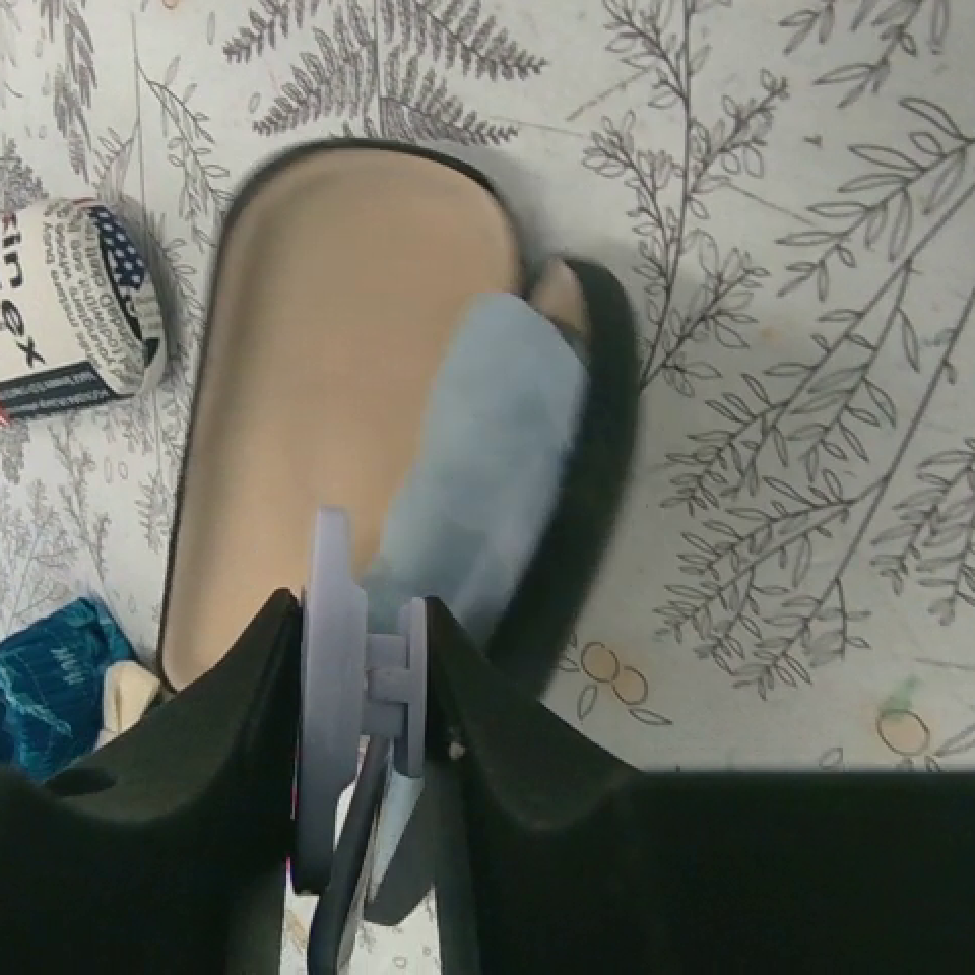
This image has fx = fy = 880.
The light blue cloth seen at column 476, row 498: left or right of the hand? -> From what I can see, right.
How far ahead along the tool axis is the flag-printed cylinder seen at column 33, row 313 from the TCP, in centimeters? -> Something like 12 cm.
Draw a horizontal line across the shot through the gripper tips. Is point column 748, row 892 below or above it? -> In the shot, point column 748, row 892 is below the gripper tips.
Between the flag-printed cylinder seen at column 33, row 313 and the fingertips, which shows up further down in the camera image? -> The fingertips are further down in the camera image.
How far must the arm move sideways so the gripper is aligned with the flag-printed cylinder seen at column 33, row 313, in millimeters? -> It comes to 95 mm left.
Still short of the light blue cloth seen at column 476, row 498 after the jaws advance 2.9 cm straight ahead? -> No.
